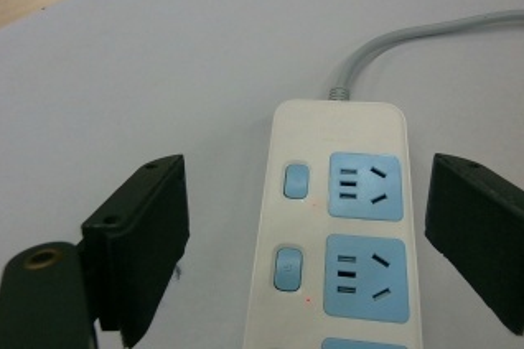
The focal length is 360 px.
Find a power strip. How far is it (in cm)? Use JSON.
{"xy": [335, 298], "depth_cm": 14.8}
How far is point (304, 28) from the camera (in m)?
0.27
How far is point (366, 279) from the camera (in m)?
0.15
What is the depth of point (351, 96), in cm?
23.4
